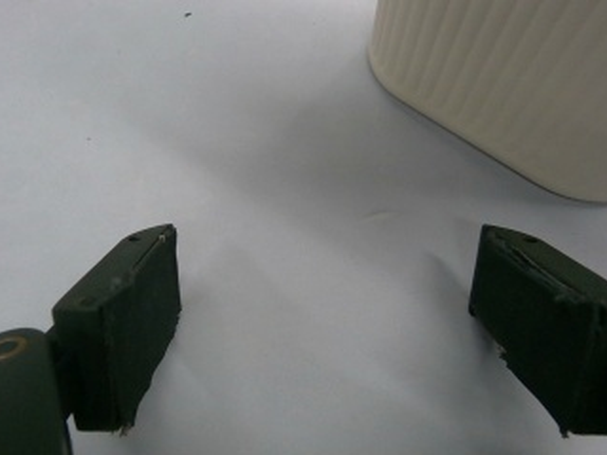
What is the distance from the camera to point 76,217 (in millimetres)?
114

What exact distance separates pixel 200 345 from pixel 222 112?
0.245 ft

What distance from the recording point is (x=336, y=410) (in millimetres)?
93

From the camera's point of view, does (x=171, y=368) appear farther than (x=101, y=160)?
No

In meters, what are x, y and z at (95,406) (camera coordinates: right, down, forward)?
(-0.033, 0.028, 0.063)

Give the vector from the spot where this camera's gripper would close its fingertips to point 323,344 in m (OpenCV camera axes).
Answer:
(0.000, 0.020, -0.013)

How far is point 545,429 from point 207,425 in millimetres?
75

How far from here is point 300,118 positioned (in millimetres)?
133

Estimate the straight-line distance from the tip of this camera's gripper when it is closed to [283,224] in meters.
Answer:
0.01

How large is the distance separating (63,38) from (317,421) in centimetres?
15.7

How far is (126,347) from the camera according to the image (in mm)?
66

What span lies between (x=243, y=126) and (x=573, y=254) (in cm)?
10.2

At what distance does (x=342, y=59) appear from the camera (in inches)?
5.76

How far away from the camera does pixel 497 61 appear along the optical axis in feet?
0.34

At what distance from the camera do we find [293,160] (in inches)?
4.93

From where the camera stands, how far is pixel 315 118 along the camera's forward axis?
133mm

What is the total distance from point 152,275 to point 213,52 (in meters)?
0.10

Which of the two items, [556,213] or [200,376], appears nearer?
[200,376]

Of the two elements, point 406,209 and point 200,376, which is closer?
point 200,376

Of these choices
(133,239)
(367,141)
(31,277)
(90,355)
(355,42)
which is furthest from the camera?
(355,42)

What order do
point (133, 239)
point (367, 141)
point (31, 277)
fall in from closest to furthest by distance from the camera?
point (133, 239) < point (31, 277) < point (367, 141)

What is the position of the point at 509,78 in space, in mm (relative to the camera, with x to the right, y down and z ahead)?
(52, -38, 106)

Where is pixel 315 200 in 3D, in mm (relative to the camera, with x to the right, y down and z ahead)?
(3, -8, 119)

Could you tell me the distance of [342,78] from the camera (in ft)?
0.47

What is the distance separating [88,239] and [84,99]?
0.05m

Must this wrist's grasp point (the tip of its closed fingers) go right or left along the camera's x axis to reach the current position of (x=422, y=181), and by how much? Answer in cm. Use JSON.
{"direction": "right", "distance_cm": 3.0}

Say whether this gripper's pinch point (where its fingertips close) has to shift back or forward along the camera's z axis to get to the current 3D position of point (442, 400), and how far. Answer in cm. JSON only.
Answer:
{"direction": "back", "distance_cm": 1.8}
